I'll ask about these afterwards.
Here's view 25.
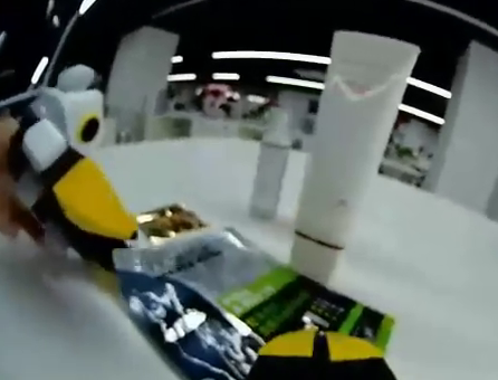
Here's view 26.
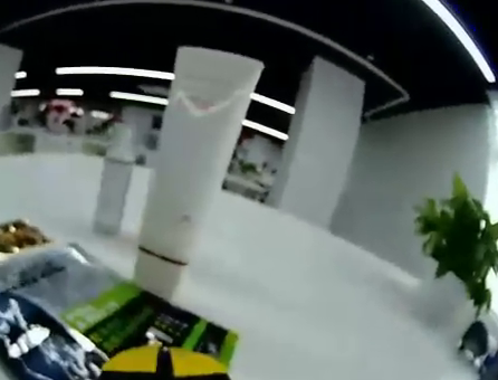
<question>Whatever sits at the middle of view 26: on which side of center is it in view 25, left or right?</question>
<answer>right</answer>
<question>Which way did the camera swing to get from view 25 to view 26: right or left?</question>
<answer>right</answer>
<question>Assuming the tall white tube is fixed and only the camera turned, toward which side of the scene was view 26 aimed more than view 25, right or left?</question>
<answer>right</answer>
